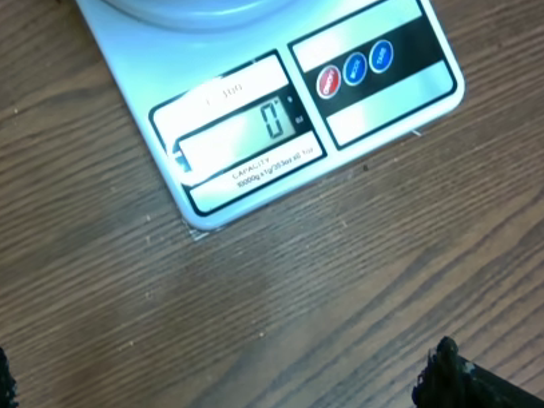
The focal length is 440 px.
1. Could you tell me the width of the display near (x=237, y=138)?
2.1 cm
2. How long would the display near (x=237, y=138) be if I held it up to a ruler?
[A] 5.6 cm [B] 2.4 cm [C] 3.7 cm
A
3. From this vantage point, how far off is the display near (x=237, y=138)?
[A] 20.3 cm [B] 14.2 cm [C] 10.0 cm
A
